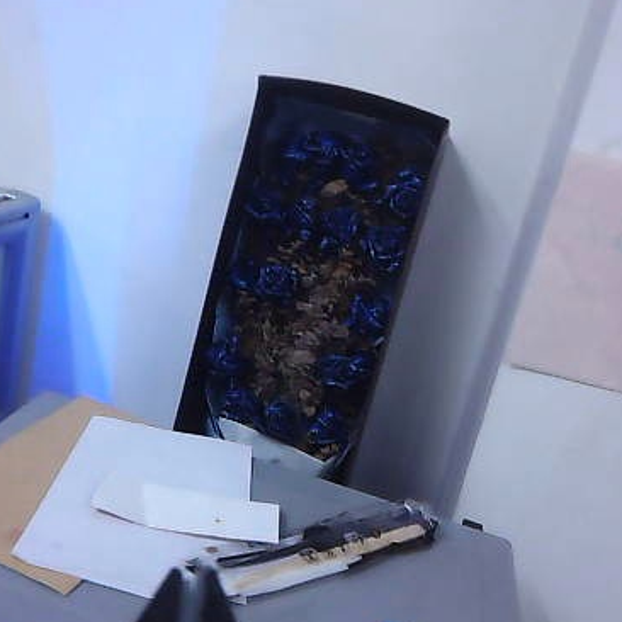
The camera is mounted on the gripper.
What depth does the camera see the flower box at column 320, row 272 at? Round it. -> Around 87 cm
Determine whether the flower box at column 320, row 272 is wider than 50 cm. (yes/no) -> No
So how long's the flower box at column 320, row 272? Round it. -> Around 39 cm
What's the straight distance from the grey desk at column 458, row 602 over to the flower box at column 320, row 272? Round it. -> Around 40 cm
